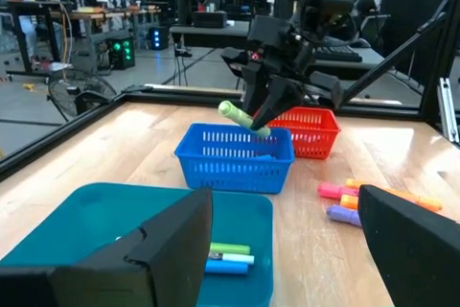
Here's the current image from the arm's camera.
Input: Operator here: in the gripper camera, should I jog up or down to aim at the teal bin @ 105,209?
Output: Down
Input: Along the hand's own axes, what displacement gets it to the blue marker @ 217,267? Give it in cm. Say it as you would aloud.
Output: Five centimetres left, fifteen centimetres down, fourteen centimetres forward
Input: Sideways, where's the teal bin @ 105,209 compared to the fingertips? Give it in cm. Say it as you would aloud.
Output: Sixteen centimetres left
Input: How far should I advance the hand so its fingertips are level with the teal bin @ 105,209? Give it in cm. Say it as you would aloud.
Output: Seventeen centimetres
